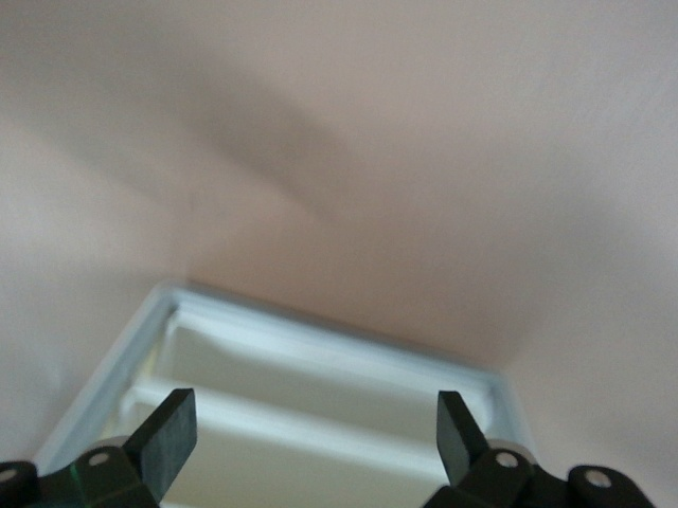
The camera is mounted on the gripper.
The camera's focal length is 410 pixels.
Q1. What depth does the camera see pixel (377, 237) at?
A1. Pixel (377, 237) sits about 27.5 centimeters away.

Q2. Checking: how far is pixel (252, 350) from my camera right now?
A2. The depth is 31.0 centimeters.

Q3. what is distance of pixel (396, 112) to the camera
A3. Roughly 22.8 centimeters.

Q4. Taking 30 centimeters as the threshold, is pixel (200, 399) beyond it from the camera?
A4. no

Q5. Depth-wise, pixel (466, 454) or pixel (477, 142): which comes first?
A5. The closer one is pixel (466, 454).

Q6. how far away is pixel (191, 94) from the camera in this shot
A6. Roughly 23.3 centimeters.

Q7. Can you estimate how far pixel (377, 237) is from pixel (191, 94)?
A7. Somewhere around 14.2 centimeters.

